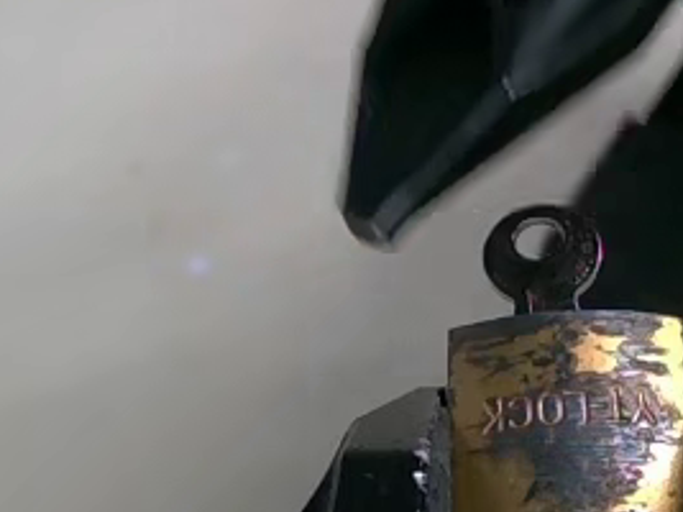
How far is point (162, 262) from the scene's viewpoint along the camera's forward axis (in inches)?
9.03

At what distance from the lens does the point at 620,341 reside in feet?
0.30

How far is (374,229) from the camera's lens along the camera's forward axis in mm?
106

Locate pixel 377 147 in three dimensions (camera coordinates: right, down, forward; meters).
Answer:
(0.004, -0.011, 0.104)

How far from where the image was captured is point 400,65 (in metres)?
0.10

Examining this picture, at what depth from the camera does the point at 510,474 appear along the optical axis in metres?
0.09

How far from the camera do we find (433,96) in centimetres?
10.0

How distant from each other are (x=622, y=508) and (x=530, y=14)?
45 mm

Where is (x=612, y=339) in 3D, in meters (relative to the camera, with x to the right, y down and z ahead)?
(0.025, 0.008, 0.092)

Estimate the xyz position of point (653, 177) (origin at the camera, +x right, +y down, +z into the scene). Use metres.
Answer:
(0.044, -0.011, 0.139)

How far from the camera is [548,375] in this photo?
3.60 inches

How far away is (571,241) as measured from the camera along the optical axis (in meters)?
0.10

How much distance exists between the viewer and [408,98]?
0.10m
